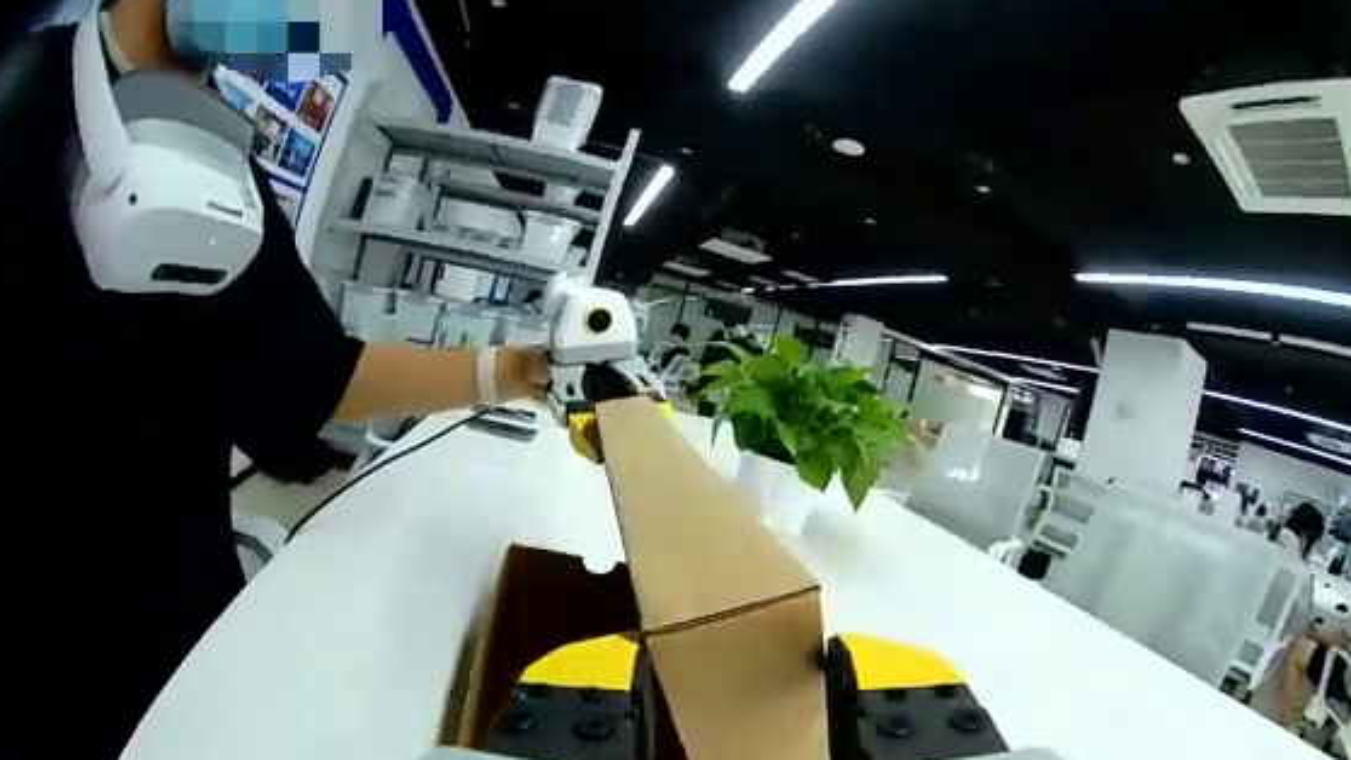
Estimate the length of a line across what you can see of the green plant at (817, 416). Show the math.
Actual size ≈ 33.0 cm
Edges: (718, 364), (889, 455)
Size in pixels = √((889 - 718)² + (455 - 364)²) = 194 px
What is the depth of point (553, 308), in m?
0.444
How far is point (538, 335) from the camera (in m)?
2.523
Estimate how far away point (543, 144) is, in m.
2.250
